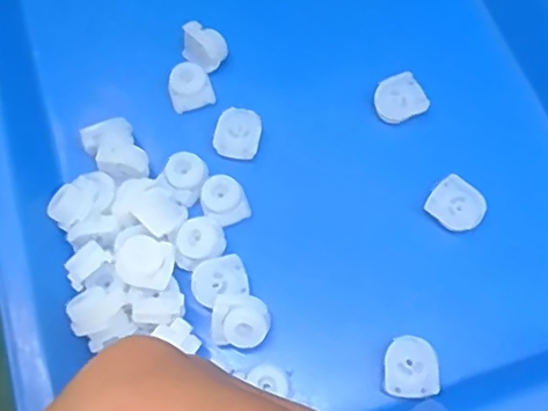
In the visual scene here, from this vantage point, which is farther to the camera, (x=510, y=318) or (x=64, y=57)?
(x=64, y=57)

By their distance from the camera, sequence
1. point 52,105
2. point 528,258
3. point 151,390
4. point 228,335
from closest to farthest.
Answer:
point 151,390 → point 228,335 → point 528,258 → point 52,105

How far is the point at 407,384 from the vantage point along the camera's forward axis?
0.208m

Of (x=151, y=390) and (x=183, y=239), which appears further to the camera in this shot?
(x=183, y=239)

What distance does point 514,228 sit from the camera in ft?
0.790

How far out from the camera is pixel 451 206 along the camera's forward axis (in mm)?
229

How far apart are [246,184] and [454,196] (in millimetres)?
75

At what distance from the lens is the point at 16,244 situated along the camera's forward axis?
0.208 meters

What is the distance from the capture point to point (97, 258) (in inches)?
8.50

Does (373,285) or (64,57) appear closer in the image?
(373,285)

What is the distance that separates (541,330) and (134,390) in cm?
15.7

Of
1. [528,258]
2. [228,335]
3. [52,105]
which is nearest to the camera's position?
[228,335]

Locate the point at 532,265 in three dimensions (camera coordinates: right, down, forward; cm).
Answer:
(9.1, 2.1, 23.2)

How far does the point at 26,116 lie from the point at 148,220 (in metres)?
0.066

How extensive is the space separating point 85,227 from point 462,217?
0.130 meters

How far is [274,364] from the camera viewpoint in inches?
8.50

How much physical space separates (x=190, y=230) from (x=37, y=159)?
0.215 ft

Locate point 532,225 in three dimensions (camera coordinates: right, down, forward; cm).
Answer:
(9.4, 0.7, 23.9)

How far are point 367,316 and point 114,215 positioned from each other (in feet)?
0.310

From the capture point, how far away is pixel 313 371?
0.217 meters

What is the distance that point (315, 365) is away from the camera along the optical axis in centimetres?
21.8

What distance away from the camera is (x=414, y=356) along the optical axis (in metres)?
0.210

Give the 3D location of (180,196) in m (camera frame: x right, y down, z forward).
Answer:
(-0.034, -0.003, 0.233)
